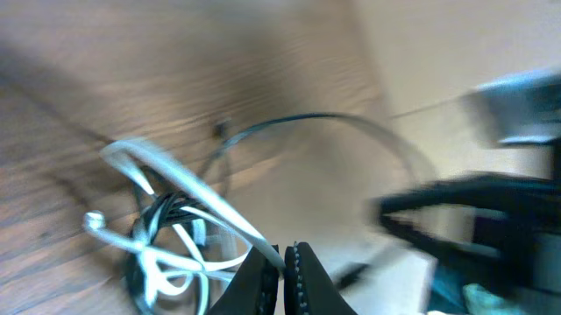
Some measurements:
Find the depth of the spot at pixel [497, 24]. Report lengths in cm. Around 60.0 cm
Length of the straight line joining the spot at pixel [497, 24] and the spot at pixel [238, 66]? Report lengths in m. Around 0.600 m
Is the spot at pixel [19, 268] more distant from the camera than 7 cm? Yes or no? Yes
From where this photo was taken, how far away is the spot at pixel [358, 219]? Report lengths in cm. Around 48.9 cm
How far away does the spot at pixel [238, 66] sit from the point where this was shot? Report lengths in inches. Around 13.3 in
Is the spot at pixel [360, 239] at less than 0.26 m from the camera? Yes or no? No
